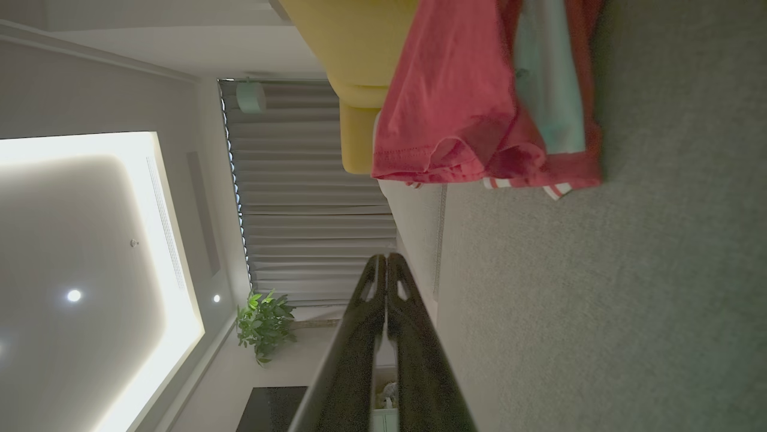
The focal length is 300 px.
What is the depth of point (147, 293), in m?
2.53
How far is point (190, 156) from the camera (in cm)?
317.5
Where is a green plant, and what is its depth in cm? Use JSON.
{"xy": [265, 317], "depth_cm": 337.2}
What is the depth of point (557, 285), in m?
0.16
